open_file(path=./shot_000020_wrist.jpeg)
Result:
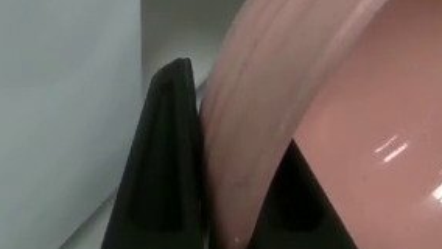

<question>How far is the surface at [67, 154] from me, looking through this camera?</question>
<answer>Roughly 435 mm.</answer>
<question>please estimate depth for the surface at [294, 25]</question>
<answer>Roughly 78 mm.</answer>
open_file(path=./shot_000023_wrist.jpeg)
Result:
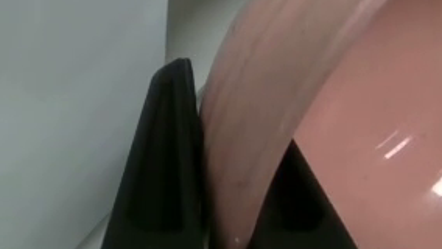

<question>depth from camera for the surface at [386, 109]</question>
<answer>Roughly 148 mm.</answer>
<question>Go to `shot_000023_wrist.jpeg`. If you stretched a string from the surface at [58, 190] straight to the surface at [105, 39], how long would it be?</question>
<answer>Roughly 145 mm.</answer>
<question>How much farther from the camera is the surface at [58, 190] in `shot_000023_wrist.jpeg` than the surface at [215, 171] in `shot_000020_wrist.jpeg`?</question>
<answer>315 mm.</answer>
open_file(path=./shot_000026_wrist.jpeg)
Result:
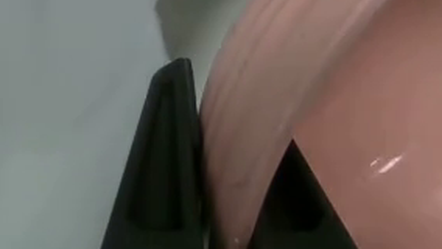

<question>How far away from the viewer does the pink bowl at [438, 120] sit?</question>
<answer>Roughly 153 mm.</answer>
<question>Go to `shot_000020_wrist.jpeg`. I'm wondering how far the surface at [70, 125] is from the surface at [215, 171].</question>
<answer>Roughly 348 mm.</answer>
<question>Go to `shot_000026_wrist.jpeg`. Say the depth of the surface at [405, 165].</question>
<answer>Roughly 156 mm.</answer>
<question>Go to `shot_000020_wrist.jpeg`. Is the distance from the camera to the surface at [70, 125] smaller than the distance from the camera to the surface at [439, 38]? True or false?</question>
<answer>False.</answer>
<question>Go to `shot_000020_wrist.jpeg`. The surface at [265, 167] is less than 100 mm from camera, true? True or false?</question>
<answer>True.</answer>
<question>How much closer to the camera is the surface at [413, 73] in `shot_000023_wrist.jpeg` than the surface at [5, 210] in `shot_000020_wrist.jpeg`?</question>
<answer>257 mm.</answer>
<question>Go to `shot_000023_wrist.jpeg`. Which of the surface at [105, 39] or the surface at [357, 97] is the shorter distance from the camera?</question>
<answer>The surface at [357, 97].</answer>
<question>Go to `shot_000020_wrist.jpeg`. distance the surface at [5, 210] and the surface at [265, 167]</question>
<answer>Roughly 383 mm.</answer>
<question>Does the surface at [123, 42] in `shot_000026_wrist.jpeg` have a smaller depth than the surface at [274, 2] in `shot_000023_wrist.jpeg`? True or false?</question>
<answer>False.</answer>
